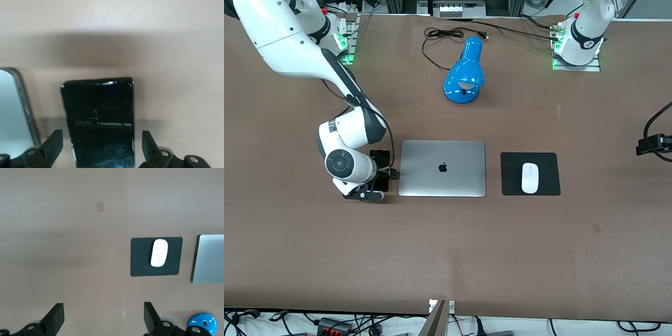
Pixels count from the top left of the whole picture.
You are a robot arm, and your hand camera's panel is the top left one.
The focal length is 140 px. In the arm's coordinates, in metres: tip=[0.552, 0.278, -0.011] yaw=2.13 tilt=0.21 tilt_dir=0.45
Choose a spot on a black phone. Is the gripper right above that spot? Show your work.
Black phone: pixel (98, 115)
Where the gripper would land: (104, 133)
Offset right in the picture ~ -0.003 m
Offset up in the picture ~ 0.036 m
Picture right, in the arm's axes = (cos(yaw), sin(yaw)) = (cos(2.13), sin(2.13)) = (-0.531, 0.848)
Picture up, in the arm's axes = (-sin(yaw), cos(yaw)) = (-0.848, -0.531)
Move = offset right * picture right + offset up * picture up = -0.003 * (-0.531, 0.848) + 0.036 * (-0.848, -0.531) = (-0.029, -0.022) m
New position = tip + move = (0.552, 0.278) + (-0.029, -0.022) = (0.523, 0.256) m
Length of the move = sqrt((-0.029)**2 + (-0.022)**2) = 0.036 m
Lined up (within 0.02 m)? 0.036 >= 0.02, so no
